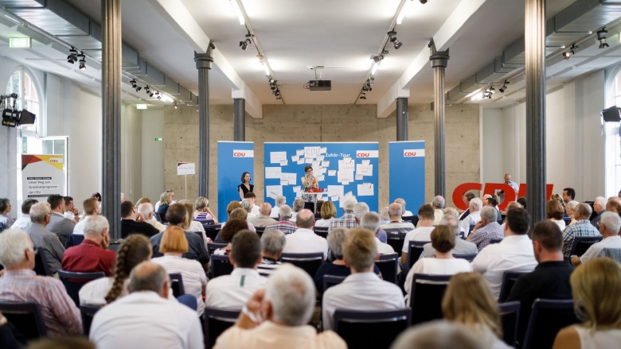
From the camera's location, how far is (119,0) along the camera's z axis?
21.9 ft

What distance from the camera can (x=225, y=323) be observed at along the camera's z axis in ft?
9.62

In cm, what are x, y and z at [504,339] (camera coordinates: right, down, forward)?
(111, 95, 310)

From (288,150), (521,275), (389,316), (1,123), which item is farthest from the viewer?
(288,150)

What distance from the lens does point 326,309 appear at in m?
3.05

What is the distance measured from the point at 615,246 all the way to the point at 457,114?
15.8m

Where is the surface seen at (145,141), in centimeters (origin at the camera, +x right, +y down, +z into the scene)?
(-632, -125, 2066)

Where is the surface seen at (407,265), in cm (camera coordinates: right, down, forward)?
(102, 95, 567)

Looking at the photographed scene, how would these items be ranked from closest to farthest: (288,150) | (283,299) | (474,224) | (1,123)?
1. (283,299)
2. (474,224)
3. (1,123)
4. (288,150)

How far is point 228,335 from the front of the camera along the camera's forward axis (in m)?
2.02

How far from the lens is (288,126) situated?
2086 cm

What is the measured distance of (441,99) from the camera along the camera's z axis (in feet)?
38.8

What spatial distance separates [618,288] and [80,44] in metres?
9.88

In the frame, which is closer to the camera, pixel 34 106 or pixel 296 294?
pixel 296 294

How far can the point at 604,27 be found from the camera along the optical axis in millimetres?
9266

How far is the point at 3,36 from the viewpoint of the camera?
9.74m

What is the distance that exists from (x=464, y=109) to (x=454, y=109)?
394 millimetres

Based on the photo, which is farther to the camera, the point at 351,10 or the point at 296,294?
the point at 351,10

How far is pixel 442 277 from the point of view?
362 centimetres

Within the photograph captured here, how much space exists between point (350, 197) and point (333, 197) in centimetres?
667

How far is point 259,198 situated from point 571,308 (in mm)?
18296

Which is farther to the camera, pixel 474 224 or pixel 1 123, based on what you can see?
pixel 1 123

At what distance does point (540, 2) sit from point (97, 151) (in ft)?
45.6
